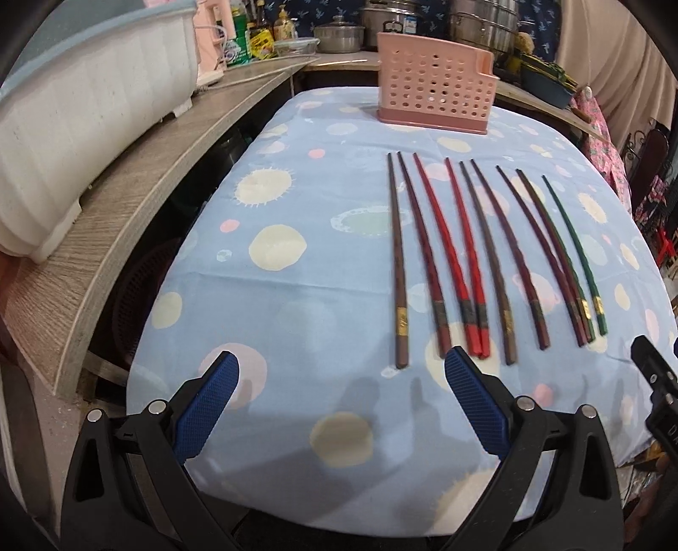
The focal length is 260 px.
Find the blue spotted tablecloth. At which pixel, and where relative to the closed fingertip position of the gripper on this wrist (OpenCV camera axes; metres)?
(297, 263), offset (-0.032, -0.044, 0.067)

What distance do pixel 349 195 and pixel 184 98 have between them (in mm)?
302

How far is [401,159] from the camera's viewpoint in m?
0.28

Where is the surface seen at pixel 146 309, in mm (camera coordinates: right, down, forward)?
(-424, 76, 454)

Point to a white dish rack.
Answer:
(76,127)

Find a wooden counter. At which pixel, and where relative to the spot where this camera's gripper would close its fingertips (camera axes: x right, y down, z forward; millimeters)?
[140,204], offset (-157, -91, 25)

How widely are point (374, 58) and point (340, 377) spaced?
85.2 cm

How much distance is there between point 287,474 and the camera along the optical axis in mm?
114

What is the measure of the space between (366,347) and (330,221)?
0.11 meters

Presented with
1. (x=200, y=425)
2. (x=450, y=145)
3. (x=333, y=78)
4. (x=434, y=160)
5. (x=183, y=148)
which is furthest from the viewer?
(x=333, y=78)

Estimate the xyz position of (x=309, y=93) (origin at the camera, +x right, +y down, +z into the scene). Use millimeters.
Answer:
(-66, -392, 462)

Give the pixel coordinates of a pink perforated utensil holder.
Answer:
(437, 83)

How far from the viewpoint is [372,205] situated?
0.23m

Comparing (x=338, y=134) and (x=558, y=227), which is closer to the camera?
(x=558, y=227)

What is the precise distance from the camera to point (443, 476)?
0.11 metres

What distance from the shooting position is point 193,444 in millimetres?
62

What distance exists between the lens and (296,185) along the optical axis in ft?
0.83

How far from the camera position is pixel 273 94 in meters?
0.48

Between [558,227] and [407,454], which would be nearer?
[407,454]

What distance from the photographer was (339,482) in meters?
0.11

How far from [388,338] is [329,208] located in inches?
5.06
